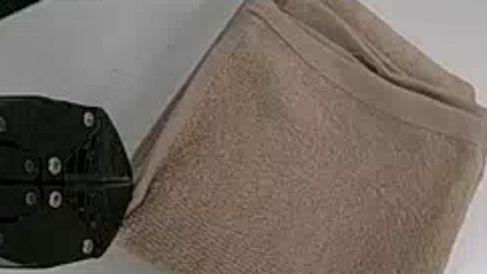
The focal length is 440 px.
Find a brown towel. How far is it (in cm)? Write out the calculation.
Pixel: (310, 154)
Edge pixels: (187, 82), (454, 240)
Span in the image = sqrt((454 - 187)**2 + (240 - 82)**2) = 310 px
True span ~ 18.9 cm
Distance from the camera = focal length * true span / span in the image = 440 * 18.9 / 310 = 26.8 cm
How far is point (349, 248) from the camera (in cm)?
26.9
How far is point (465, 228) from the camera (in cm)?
31.2
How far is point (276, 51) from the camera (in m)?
0.275
